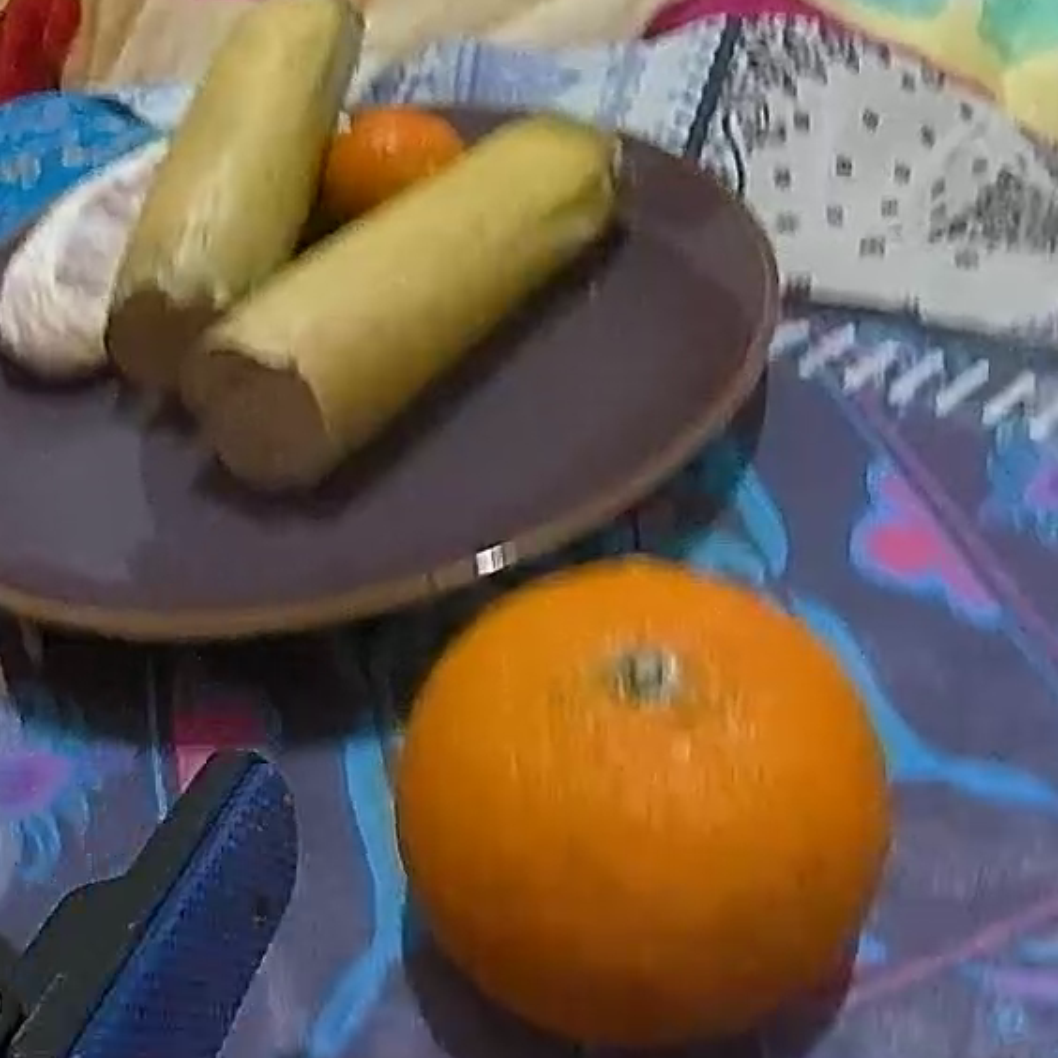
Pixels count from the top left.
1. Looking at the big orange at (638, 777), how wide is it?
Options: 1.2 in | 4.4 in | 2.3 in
2.3 in
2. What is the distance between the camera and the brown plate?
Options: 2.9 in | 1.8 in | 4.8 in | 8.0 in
8.0 in
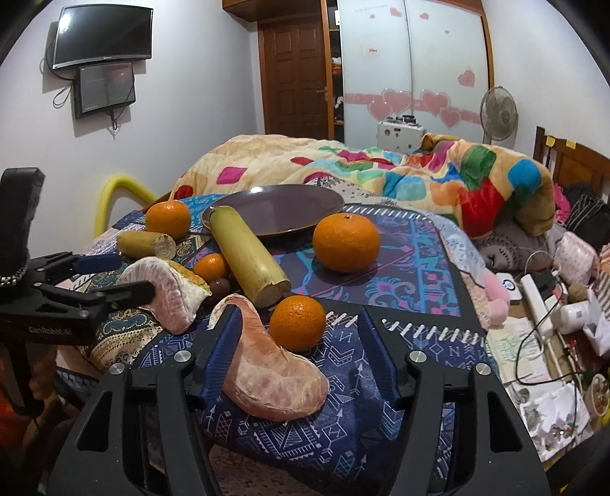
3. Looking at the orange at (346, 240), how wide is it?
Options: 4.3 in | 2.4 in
2.4 in
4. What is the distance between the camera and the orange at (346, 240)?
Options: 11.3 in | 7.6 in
7.6 in
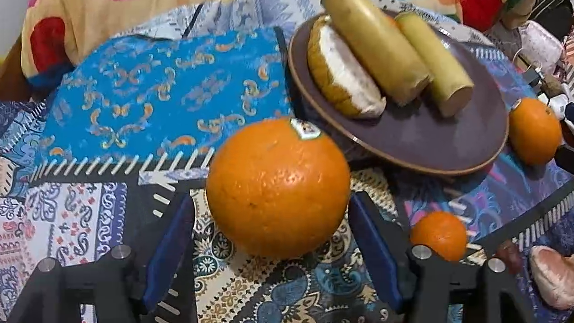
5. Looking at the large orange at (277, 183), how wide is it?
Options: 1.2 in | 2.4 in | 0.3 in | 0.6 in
2.4 in
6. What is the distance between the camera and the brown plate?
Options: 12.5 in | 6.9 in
6.9 in
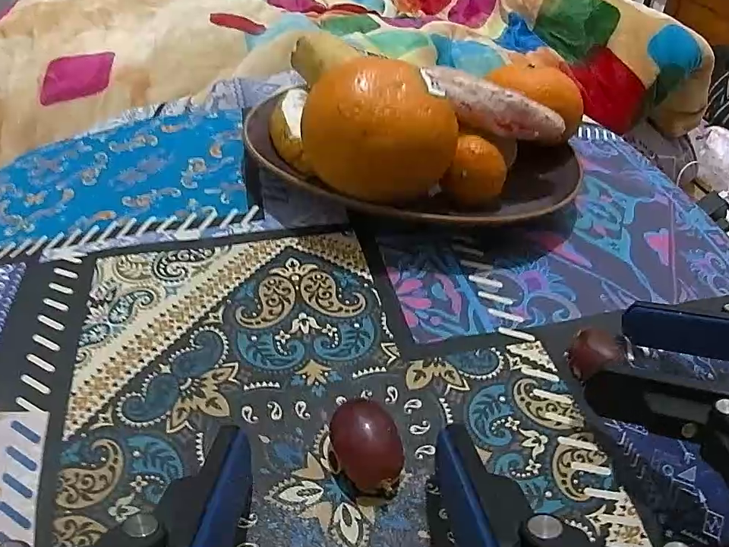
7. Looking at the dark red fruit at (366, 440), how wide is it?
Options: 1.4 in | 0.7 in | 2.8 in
0.7 in
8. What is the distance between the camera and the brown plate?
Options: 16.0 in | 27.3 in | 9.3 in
9.3 in
